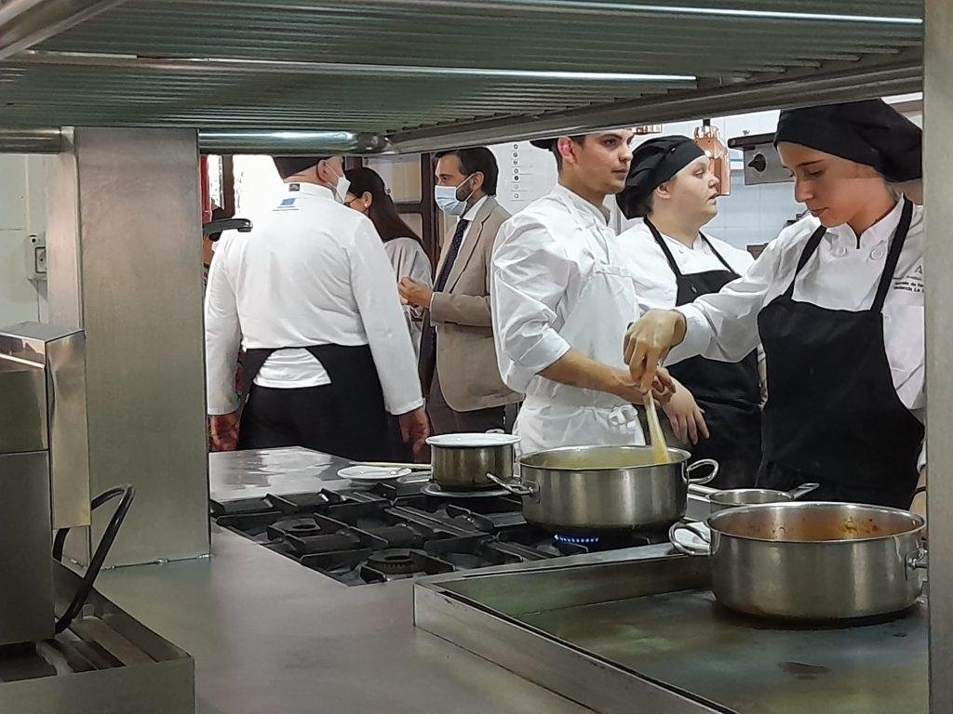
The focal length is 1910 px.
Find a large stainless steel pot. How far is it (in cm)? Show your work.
Location: (812, 560)
Edge pixels: (676, 547), (925, 561)
Apparent span = √((925 - 676)² + (561 - 547)²) = 249 px
Actual span ≈ 36.1 cm
Depth = focal length × actual span / apparent span = 1910 × 36.1 / 249 = 276.9 cm
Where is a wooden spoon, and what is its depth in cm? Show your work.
Location: (656, 432)
Edge pixels: (647, 394), (663, 463)
Apparent span = √((663 - 647)² + (463 - 394)²) = 71 px
Actual span ≈ 13.8 cm
Depth = focal length × actual span / apparent span = 1910 × 13.8 / 71 = 371.2 cm
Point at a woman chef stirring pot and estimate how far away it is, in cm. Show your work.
Location: (828, 311)
Edge pixels: (814, 497), (848, 103)
Apparent span = √((848 - 814)² + (497 - 103)²) = 395 px
Actual span ≈ 94.8 cm
Depth = focal length × actual span / apparent span = 1910 × 94.8 / 395 = 458.4 cm
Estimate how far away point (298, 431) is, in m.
6.288
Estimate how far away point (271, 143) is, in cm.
375.5
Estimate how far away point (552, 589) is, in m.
2.893
